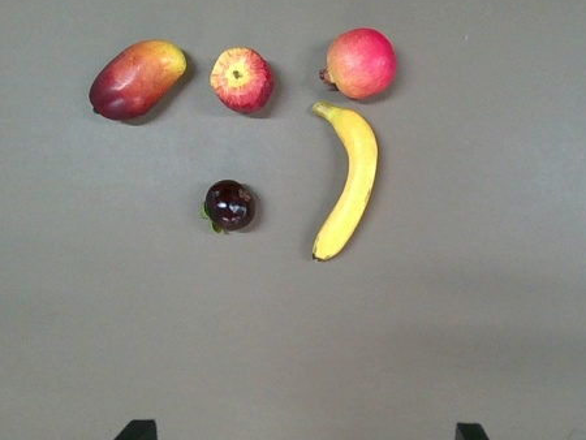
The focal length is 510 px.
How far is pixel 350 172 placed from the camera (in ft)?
1.984

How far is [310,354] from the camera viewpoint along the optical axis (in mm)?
649

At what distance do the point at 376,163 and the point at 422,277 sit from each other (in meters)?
0.156

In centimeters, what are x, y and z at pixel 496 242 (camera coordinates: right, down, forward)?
(25.8, 2.8, 61.8)

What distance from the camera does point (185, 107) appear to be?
65.3cm

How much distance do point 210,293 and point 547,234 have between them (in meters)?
0.437

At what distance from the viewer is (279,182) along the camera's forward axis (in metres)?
0.645

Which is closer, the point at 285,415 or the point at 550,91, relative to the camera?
the point at 550,91

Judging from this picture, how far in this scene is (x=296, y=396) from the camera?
2.142 ft

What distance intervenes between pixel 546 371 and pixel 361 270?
277 millimetres

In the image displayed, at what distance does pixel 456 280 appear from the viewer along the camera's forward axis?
0.626 m

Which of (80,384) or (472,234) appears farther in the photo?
(80,384)

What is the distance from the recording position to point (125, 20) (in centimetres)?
65.5

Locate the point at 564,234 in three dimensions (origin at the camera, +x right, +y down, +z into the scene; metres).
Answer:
(0.343, 0.018, 0.608)

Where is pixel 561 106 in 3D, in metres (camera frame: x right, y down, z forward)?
(0.331, -0.141, 0.604)

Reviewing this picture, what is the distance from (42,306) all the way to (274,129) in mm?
382

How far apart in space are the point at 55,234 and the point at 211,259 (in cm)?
20.4

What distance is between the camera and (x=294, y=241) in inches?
25.43

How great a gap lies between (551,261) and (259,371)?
15.84 inches

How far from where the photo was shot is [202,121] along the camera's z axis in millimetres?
651

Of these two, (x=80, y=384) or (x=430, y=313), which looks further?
(x=80, y=384)
